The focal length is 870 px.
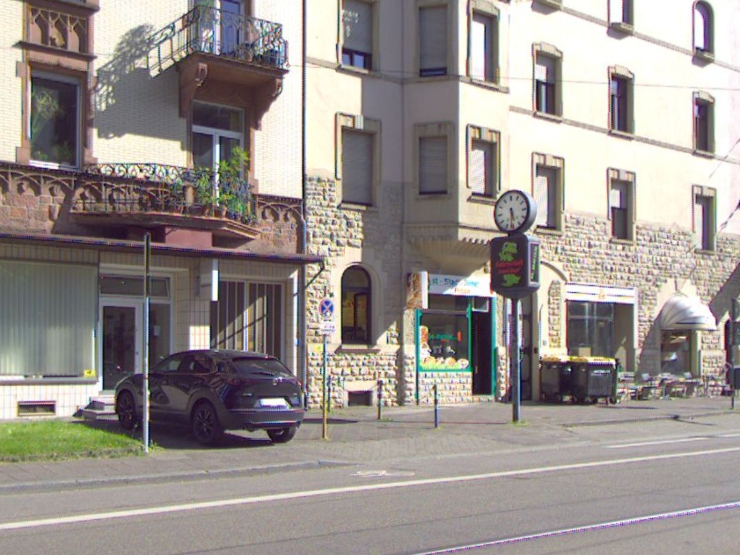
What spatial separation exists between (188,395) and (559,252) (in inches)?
673

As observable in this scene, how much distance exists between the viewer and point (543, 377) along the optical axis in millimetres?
26786

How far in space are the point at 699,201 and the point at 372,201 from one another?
16303mm

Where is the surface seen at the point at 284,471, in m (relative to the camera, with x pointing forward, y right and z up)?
(11.02, -1.10, -2.40)

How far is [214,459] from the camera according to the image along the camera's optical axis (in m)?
11.9

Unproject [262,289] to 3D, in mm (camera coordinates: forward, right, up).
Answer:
(21307, -2686, -287)

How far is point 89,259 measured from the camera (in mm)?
18244

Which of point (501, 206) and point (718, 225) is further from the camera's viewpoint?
point (718, 225)

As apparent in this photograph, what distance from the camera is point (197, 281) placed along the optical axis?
63.8ft

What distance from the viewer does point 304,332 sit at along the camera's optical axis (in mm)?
21811

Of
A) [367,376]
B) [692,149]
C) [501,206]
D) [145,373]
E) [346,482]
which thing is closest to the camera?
[346,482]

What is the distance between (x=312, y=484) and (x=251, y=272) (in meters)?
11.9

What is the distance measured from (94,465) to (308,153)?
12.7 m

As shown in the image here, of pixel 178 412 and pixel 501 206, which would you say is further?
pixel 501 206

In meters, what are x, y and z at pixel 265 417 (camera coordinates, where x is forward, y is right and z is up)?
(14.33, -1.77, -2.25)

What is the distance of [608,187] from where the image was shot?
30.8m

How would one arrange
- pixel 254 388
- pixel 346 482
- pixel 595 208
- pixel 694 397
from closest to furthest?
pixel 346 482 < pixel 254 388 < pixel 694 397 < pixel 595 208

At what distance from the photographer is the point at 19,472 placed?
9.89 metres

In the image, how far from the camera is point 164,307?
1979cm

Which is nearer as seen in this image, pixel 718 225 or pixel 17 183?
pixel 17 183

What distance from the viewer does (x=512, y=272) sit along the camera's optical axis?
66.4ft

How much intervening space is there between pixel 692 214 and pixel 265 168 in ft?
62.9

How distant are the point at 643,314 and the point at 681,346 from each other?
3.07 m
